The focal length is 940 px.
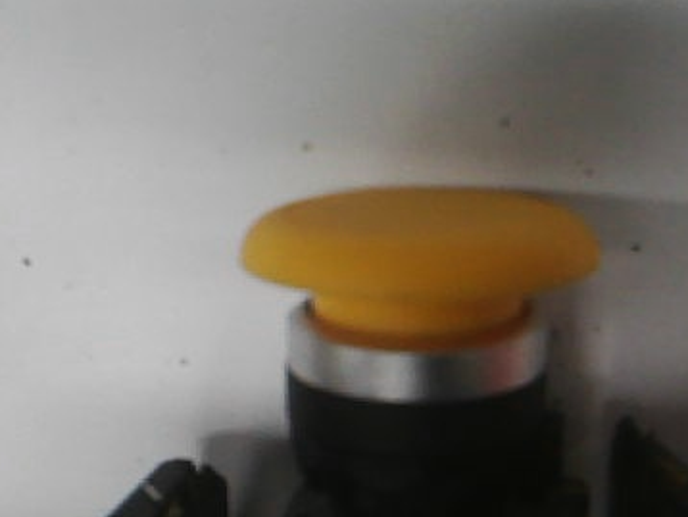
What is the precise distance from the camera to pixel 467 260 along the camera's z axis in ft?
0.302

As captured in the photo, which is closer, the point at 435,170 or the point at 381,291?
the point at 381,291

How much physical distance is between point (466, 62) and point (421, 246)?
36 millimetres

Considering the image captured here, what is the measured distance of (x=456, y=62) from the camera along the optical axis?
0.119 m

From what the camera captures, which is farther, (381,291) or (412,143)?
(412,143)

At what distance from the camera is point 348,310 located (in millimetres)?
96

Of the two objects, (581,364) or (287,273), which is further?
(581,364)

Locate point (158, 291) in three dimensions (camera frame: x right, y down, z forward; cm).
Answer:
(-2.5, 0.4, 12.8)

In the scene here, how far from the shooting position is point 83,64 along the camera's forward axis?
12.5cm

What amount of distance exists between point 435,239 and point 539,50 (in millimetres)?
37

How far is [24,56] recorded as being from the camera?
0.413ft

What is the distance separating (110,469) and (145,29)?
2.33 inches

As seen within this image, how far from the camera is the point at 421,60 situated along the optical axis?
0.119 m

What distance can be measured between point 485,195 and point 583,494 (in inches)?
1.48

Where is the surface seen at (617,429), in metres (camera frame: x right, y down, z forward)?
(0.035, 0.022, 0.119)

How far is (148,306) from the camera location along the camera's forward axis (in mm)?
128

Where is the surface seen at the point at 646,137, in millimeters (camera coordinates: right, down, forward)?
(38, -15, 117)

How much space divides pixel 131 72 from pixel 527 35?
0.051 meters

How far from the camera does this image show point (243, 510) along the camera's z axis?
0.426 feet

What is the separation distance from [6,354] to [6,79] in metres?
0.037

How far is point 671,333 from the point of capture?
119mm
